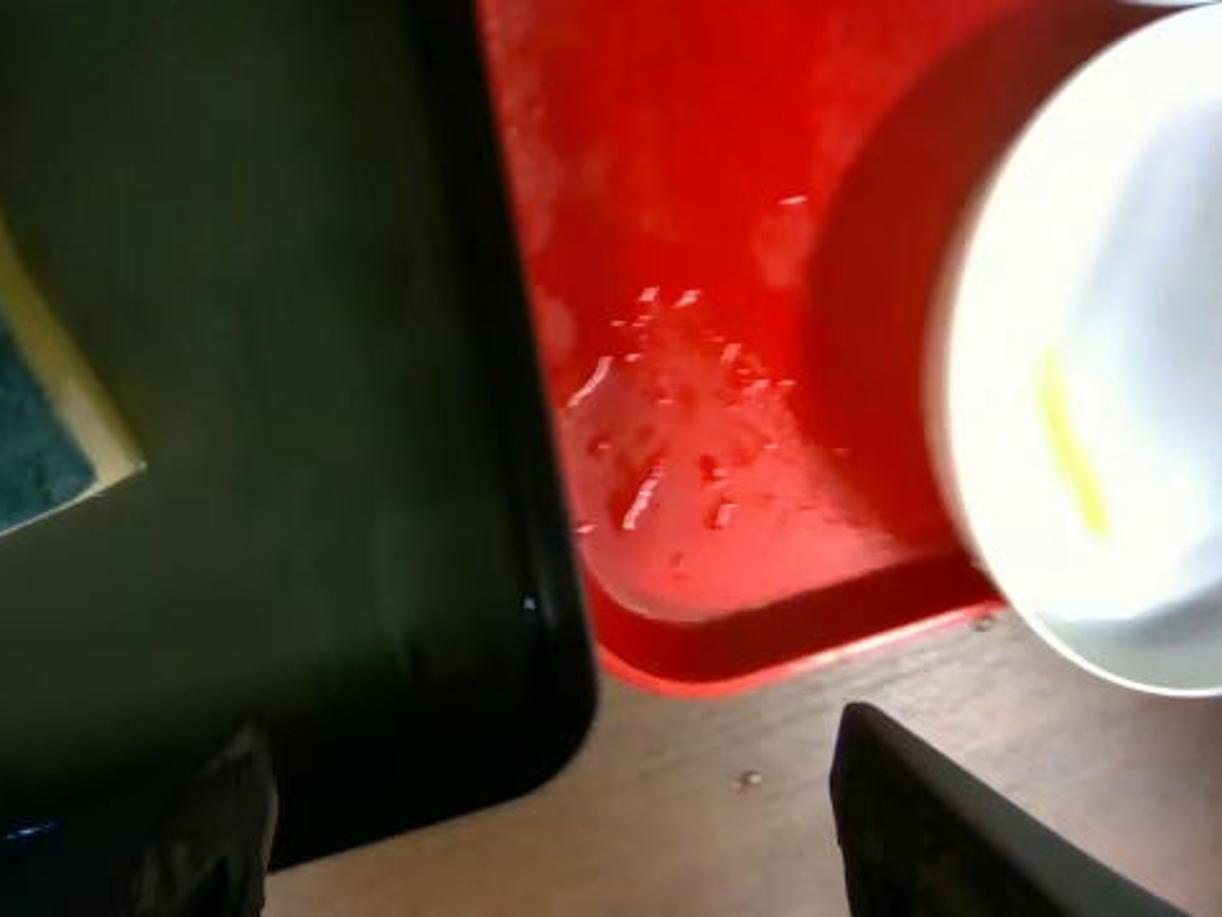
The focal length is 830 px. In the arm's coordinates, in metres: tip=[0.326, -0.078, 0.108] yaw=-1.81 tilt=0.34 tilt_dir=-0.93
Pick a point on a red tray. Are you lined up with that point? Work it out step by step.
Red tray: pixel (752, 141)
Spot straight below the gripper: (455, 504)
Error right in the image ≈ 0.076 m
Error up in the image ≈ 0.091 m
Image right, in the arm's axes = (cos(yaw), sin(yaw)) = (cos(-1.81), sin(-1.81)) = (-0.237, -0.972)
Image up, in the arm's axes = (-sin(yaw), cos(yaw)) = (0.972, -0.237)
Move = error right × image right + error up × image up = 0.076 × (-0.237, -0.972) + 0.091 × (0.972, -0.237) = (0.070, -0.095) m
New position = tip + move = (0.326, -0.078) + (0.070, -0.095) = (0.396, -0.173) m
Length of the move = √(0.070² + (-0.095)²) = 0.118 m
Lined up (within 0.02 m)? 0.118 ≥ 0.02, so no
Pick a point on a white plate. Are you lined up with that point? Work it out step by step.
White plate: pixel (1154, 390)
Spot straight below the gripper: (455, 504)
Error right in the image ≈ 0.209 m
Error up in the image ≈ 0.026 m
Image right, in the arm's axes = (cos(yaw), sin(yaw)) = (cos(-1.81), sin(-1.81)) = (-0.237, -0.972)
Image up, in the arm's axes = (-sin(yaw), cos(yaw)) = (0.972, -0.237)
Move = error right × image right + error up × image up = 0.209 × (-0.237, -0.972) + 0.026 × (0.972, -0.237) = (-0.024, -0.209) m
New position = tip + move = (0.326, -0.078) + (-0.024, -0.209) = (0.302, -0.287) m
Length of the move = √((-0.024)² + (-0.209)²) = 0.210 m
Lined up (within 0.02 m)? 0.210 ≥ 0.02, so no
